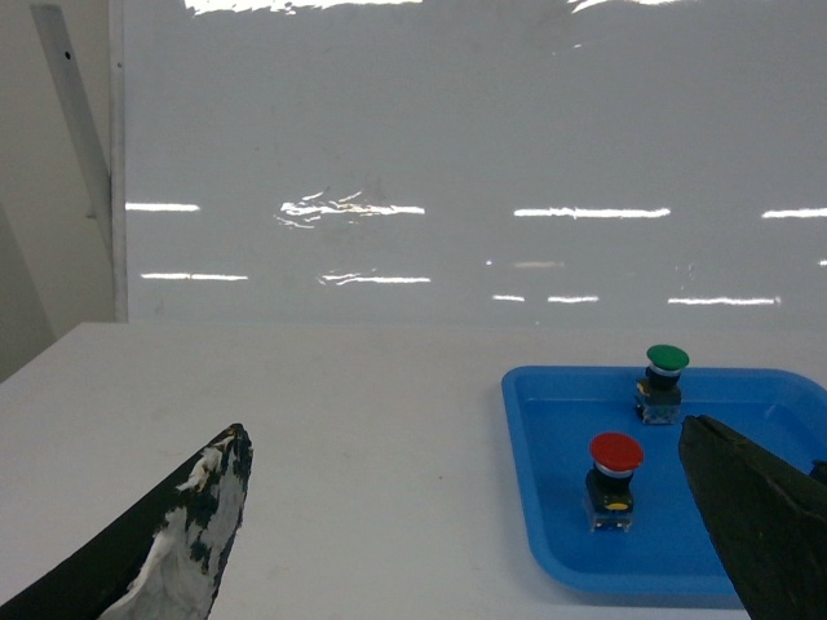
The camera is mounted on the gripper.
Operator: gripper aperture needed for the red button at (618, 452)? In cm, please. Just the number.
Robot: 4
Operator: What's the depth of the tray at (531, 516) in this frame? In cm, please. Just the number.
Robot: 39
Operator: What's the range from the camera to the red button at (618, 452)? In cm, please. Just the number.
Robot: 39
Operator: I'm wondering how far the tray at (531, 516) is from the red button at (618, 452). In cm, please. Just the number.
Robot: 8
